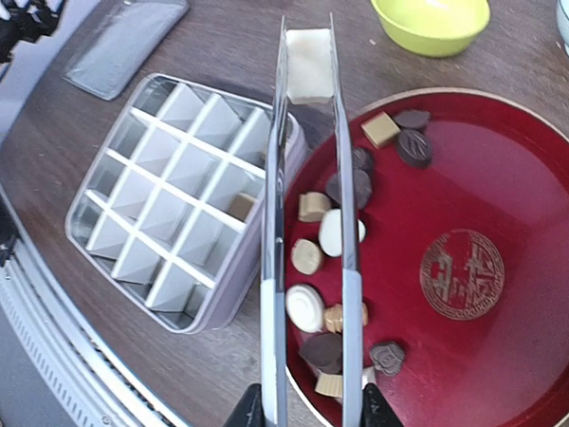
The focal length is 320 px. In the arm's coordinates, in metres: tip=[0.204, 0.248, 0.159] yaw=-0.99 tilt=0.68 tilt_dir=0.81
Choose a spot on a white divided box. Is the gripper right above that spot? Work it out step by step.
White divided box: pixel (165, 213)
Spot straight below the gripper: (313, 397)
Gap right in the image ≈ -0.148 m
Gap up in the image ≈ 0.106 m
Image right, in the arm's axes = (cos(yaw), sin(yaw)) = (cos(-0.99), sin(-0.99)) = (0.549, -0.836)
Image up, in the arm's axes = (-sin(yaw), cos(yaw)) = (0.836, 0.549)
Move = gap right * image right + gap up * image up = -0.148 * (0.549, -0.836) + 0.106 * (0.836, 0.549) = (0.007, 0.182) m
Target = tip + move = (0.204, 0.248) + (0.007, 0.182) = (0.211, 0.430) m
Distance to move = sqrt(0.007^2 + 0.182^2) = 0.182 m
Lined up (within 0.02 m)? 0.182 >= 0.02, so no
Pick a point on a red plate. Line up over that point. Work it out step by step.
Red plate: pixel (489, 379)
Spot straight below the gripper: (313, 397)
Gap right in the image ≈ 0.112 m
Gap up in the image ≈ -0.039 m, ignoring height (the point only appears above the landing spot because of the viewpoint)
Image right, in the arm's axes = (cos(yaw), sin(yaw)) = (cos(-0.99), sin(-0.99)) = (0.549, -0.836)
Image up, in the arm's axes = (-sin(yaw), cos(yaw)) = (0.836, 0.549)
Move = gap right * image right + gap up * image up = 0.112 * (0.549, -0.836) + (-0.039) * (0.836, 0.549) = (0.029, -0.115) m
Target = tip + move = (0.204, 0.248) + (0.029, -0.115) = (0.233, 0.133) m
Distance to move = sqrt(0.029^2 + (-0.115)^2) = 0.119 m
Already lined up (within 0.02 m)? 0.119 >= 0.02, so no
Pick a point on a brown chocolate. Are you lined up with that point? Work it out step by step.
Brown chocolate: pixel (412, 119)
Spot straight below the gripper: (313, 397)
Gap right in the image ≈ 0.063 m
Gap up in the image ≈ 0.175 m
Image right, in the arm's axes = (cos(yaw), sin(yaw)) = (cos(-0.99), sin(-0.99)) = (0.549, -0.836)
Image up, in the arm's axes = (-sin(yaw), cos(yaw)) = (0.836, 0.549)
Move = gap right * image right + gap up * image up = 0.063 * (0.549, -0.836) + 0.175 * (0.836, 0.549) = (0.181, 0.043) m
Target = tip + move = (0.204, 0.248) + (0.181, 0.043) = (0.385, 0.291) m
Distance to move = sqrt(0.181^2 + 0.043^2) = 0.186 m
Lined up (within 0.02 m)? 0.186 >= 0.02, so no
